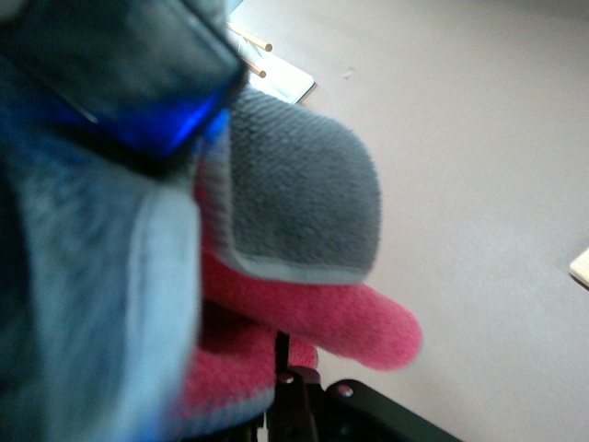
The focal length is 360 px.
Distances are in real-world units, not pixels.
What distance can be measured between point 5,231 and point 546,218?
0.472 metres

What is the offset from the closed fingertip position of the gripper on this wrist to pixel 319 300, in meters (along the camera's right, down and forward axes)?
(0.018, -0.034, -0.047)

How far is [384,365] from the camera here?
0.447ft

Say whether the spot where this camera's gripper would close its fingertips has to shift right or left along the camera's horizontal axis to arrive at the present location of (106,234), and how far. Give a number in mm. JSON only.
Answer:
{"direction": "left", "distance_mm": 27}

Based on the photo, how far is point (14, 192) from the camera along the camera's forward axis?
0.067m

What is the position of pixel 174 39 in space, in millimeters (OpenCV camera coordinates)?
(-24, -36, 69)

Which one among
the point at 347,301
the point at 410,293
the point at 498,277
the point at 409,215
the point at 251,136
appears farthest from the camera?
the point at 409,215

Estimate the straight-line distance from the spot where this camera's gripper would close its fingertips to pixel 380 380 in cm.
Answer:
30.5

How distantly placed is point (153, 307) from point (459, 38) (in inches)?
26.55

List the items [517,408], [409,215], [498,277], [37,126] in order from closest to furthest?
[37,126]
[517,408]
[498,277]
[409,215]

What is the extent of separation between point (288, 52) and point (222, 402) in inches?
35.22

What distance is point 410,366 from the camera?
407 mm

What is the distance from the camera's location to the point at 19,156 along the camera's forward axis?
0.068 metres

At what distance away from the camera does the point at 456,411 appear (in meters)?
0.364

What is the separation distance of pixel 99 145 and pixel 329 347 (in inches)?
3.87

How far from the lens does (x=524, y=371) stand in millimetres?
349

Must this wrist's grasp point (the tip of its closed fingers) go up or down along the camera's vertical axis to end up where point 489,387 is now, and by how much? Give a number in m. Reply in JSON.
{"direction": "down", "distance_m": 0.108}

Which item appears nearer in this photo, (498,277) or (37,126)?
(37,126)

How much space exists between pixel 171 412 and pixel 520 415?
0.379 meters

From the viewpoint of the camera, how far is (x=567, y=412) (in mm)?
320

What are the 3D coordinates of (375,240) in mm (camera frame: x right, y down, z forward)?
(26, 6, 120)

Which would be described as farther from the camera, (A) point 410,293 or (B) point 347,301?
(A) point 410,293

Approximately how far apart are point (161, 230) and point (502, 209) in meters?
0.448

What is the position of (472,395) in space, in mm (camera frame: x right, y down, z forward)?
(181, 178, 363)

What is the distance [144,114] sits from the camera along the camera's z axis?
2.84 inches

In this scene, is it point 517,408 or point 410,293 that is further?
point 410,293

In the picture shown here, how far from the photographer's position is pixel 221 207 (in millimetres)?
91
